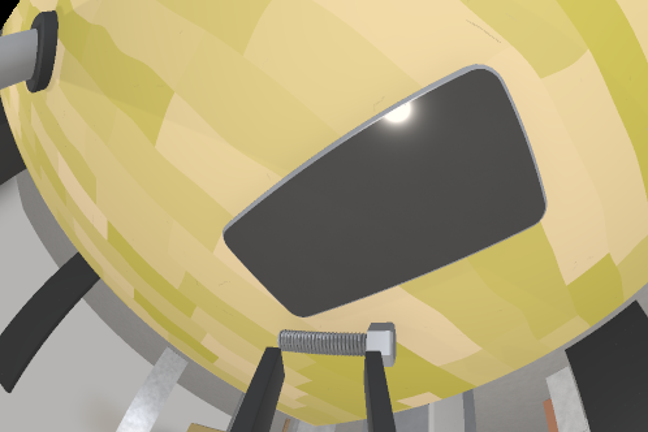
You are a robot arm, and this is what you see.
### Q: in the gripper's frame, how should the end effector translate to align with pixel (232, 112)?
42 mm left and 115 mm up, then it's aligned.

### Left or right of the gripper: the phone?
Easy: right.

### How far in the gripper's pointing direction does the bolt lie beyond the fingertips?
I'd say 40 mm.

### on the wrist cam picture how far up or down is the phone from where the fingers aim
Looks like 74 mm up.

